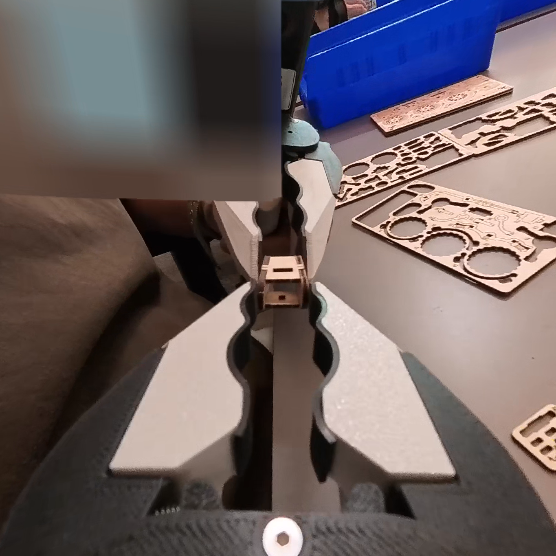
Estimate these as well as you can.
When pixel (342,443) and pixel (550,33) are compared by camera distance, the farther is pixel (550,33).
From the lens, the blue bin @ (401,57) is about 52 cm away.
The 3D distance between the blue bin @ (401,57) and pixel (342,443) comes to 60 cm.
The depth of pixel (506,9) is 70 cm.
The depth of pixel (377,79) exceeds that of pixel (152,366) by 45 cm.
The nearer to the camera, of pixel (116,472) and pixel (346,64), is pixel (116,472).
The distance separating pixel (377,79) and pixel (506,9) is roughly 40 cm.
